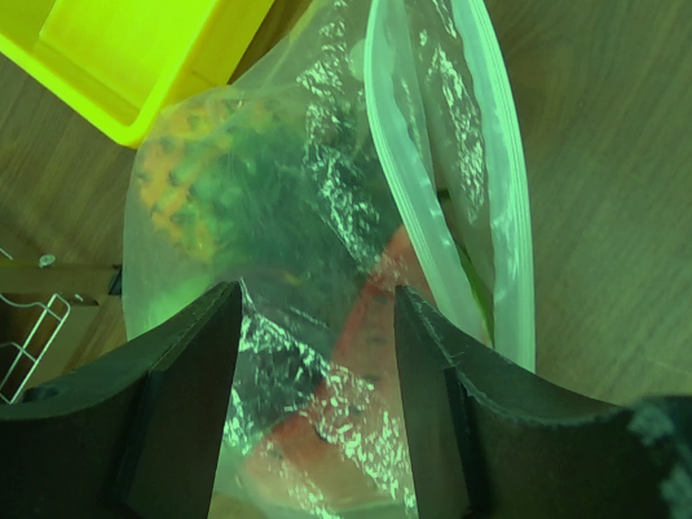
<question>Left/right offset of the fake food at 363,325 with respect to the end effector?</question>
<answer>Right: 1.5 centimeters.</answer>
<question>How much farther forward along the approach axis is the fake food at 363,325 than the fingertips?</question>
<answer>Approx. 1.2 centimeters.</answer>
